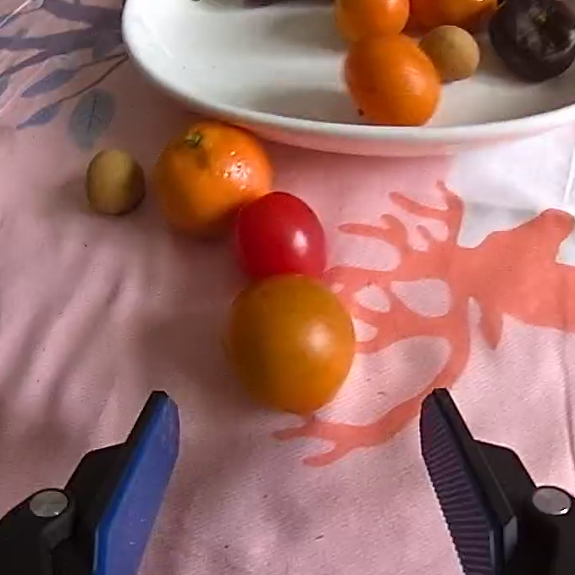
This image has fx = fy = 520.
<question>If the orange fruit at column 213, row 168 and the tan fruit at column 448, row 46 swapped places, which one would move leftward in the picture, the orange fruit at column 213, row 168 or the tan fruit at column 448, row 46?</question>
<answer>the tan fruit</answer>
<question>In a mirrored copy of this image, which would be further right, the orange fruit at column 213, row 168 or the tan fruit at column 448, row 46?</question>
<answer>the orange fruit</answer>
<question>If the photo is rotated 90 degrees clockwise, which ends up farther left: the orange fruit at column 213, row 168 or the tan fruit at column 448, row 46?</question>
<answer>the orange fruit</answer>
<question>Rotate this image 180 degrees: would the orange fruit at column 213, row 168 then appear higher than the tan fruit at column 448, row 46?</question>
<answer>yes</answer>
